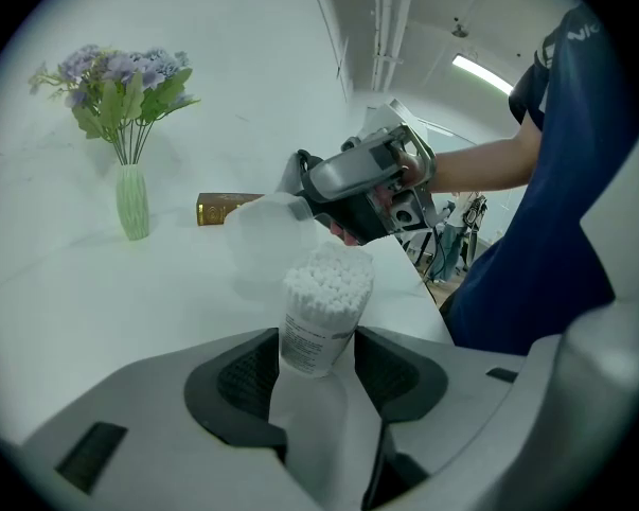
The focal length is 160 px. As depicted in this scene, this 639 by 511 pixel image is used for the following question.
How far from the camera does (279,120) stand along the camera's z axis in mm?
658

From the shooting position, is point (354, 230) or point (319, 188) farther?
point (354, 230)

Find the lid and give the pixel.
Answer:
(264, 232)

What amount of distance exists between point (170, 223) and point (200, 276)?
22.4 cm

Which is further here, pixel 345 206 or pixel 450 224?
pixel 450 224

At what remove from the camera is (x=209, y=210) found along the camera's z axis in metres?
0.284

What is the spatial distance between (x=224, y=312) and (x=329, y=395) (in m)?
0.117

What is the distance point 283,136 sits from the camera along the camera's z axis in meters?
0.751

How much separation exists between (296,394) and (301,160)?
1177 millimetres

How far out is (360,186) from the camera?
11.3 cm

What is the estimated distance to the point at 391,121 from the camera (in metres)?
0.131

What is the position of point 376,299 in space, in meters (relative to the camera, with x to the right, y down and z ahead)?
(0.074, 0.058, 0.199)

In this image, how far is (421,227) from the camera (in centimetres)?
16.5

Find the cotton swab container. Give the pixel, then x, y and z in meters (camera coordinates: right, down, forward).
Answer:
(322, 305), at (0.001, 0.023, 0.070)

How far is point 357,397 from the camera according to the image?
0.093m

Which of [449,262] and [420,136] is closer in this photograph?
[420,136]

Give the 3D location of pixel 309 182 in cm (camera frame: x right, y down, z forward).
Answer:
(-0.7, -5.1, 10.5)

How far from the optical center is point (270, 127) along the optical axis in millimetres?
622

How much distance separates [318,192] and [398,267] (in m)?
0.264
